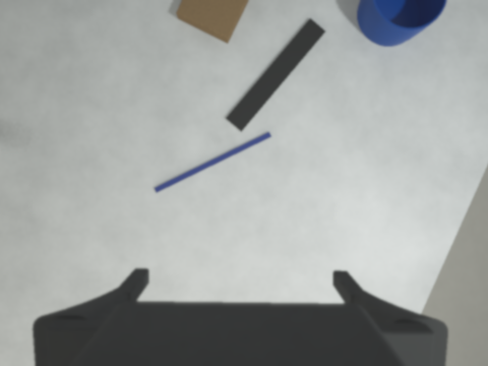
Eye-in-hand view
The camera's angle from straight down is 2 degrees.
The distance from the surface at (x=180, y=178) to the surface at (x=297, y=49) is 0.282 m.
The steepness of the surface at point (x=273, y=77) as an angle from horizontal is 0 degrees.
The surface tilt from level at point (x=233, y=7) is 0 degrees.
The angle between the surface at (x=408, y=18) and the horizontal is 0 degrees.
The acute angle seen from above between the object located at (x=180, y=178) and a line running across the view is 26 degrees.
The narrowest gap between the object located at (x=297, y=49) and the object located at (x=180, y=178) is 0.019 m.
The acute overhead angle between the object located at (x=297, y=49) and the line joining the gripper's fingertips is 51 degrees.
